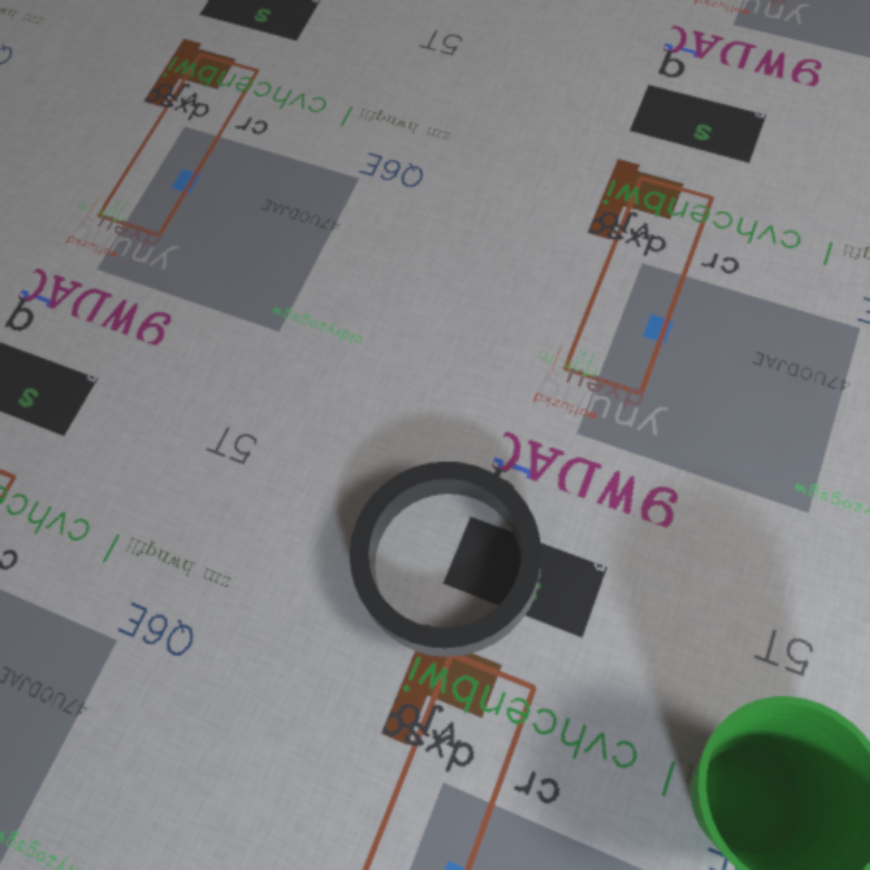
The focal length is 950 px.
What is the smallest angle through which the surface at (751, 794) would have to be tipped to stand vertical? 90°
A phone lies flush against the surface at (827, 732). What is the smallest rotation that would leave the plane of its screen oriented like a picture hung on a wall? 8°
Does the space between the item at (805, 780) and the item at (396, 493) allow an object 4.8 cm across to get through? yes
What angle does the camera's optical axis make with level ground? 67°
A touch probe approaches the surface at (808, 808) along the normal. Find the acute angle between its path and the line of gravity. 82°
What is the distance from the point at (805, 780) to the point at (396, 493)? 23.2 cm
